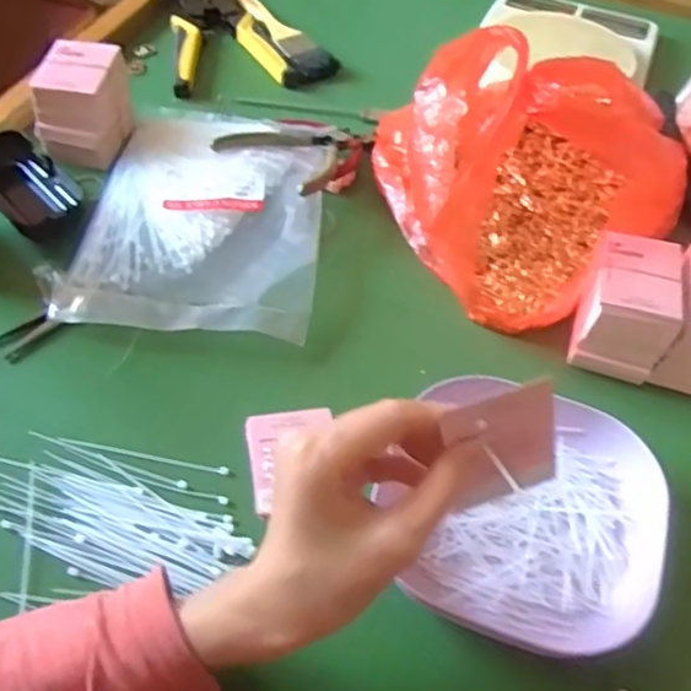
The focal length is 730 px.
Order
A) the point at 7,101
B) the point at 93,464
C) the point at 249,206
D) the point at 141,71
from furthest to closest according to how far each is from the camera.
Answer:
the point at 141,71 → the point at 7,101 → the point at 249,206 → the point at 93,464

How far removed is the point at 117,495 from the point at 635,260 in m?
0.330

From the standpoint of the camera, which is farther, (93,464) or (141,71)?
(141,71)

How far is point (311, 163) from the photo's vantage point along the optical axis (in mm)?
561

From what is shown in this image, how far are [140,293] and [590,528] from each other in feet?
1.023

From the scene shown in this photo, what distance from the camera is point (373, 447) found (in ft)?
0.928

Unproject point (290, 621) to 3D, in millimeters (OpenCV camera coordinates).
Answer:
(-21, 106, 280)

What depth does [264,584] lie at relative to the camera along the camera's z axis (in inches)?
11.12

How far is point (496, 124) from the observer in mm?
395

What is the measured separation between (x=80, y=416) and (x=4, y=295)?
122 millimetres

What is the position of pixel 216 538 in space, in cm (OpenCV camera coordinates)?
(-6.7, 10.0, 38.2)

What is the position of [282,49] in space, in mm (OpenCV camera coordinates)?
(-57, -270, 673)

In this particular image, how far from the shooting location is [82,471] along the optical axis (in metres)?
0.407

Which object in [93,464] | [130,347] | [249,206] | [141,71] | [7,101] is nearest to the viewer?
[93,464]

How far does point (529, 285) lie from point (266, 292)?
0.588ft

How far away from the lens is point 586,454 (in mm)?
417

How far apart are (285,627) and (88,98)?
1.357 ft

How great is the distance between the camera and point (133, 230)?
0.514 meters

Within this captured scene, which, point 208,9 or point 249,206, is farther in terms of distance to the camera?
point 208,9

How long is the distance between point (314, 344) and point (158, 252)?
13.1cm

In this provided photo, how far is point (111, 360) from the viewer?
1.491 ft

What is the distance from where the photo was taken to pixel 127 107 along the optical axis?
58.4 centimetres

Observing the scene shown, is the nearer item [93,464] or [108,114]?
[93,464]
